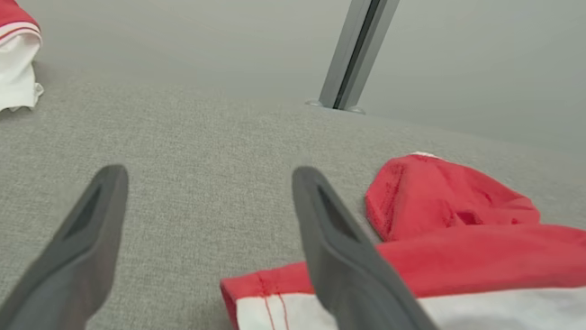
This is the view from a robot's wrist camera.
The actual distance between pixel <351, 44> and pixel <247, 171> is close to 48 cm.
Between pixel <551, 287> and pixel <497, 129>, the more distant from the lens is pixel <497, 129>.
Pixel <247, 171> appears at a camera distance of 31 cm.
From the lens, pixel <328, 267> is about 8 cm away.
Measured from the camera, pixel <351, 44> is 73 cm away.
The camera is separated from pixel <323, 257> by 8 cm.
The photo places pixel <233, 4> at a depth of 66 cm.
